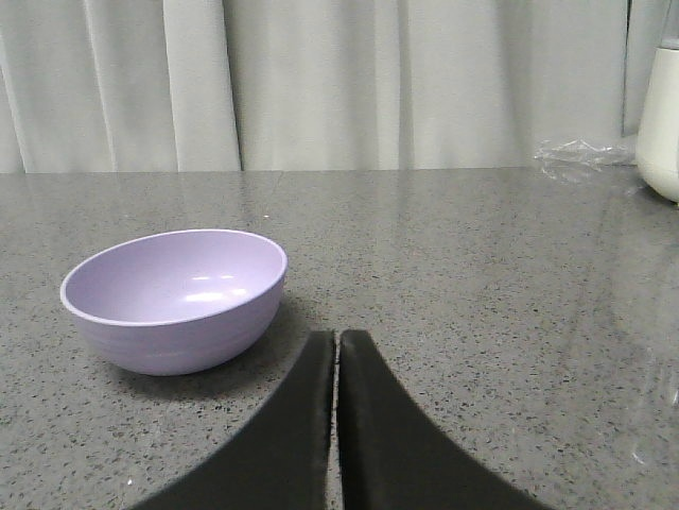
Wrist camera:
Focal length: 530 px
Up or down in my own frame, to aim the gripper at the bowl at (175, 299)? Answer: down
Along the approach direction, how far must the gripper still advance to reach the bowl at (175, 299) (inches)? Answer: around 9 in
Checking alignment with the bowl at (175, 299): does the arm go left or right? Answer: left
